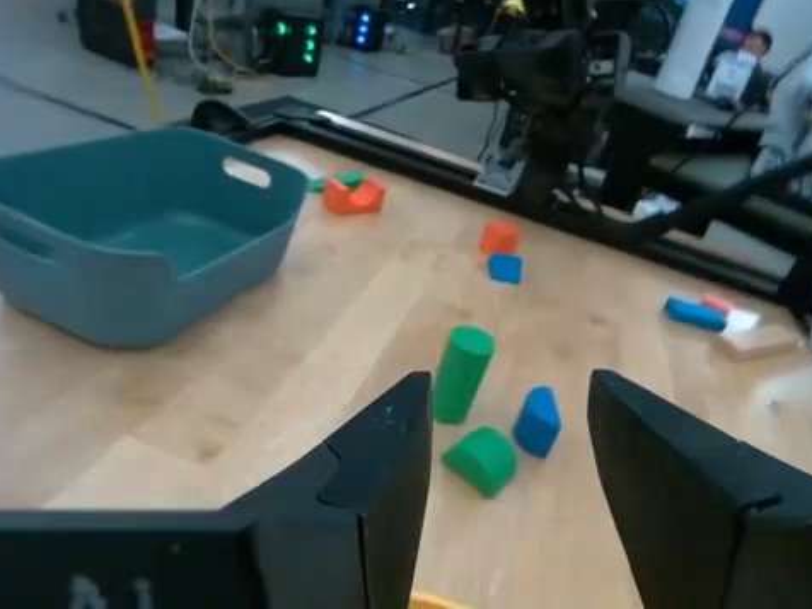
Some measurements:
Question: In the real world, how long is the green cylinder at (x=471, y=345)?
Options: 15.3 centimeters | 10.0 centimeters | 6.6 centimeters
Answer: 6.6 centimeters

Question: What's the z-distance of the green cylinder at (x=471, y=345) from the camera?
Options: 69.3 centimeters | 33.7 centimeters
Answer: 33.7 centimeters

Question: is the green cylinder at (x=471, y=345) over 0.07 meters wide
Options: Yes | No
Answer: No

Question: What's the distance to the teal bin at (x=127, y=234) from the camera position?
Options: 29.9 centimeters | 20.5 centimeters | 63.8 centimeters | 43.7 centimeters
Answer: 43.7 centimeters

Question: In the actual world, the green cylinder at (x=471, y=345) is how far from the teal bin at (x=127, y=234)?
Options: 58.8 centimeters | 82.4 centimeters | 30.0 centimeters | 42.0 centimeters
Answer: 30.0 centimeters

